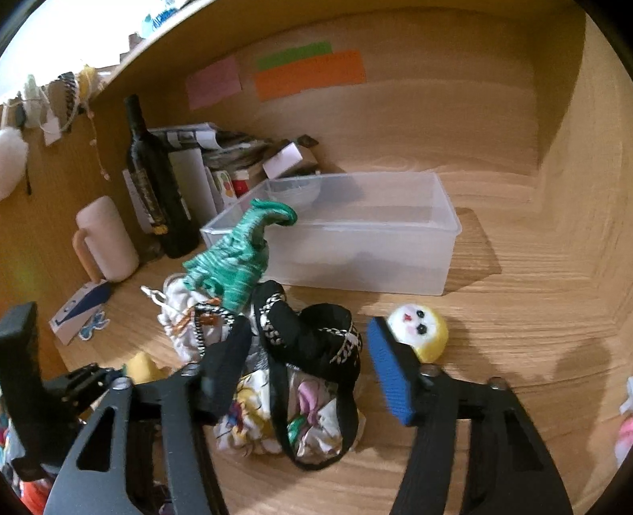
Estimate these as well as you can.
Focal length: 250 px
[request] is point (212, 215) more distant from the lens than point (445, 146)
Return a boolean.
[reply] True
[request] what is distance between point (145, 361) and point (114, 264)
[reply] 11.0 inches.
[request] Depth of point (454, 282) from the viewer?
[reply] 8.9 inches.
[request] From point (212, 215), how far is point (445, 146)?
[reply] 17.1 inches.
[request] Between point (468, 240) and point (408, 264), how far is it?
[reply] 5.6 inches.
[request] distance from camera to point (114, 264)?
[reply] 12.7 inches.
[request] Quick one: depth of point (408, 264)?
[reply] 8.1 inches.
[request] From the camera, how far is point (145, 361)?
[reply] 6.1 inches.
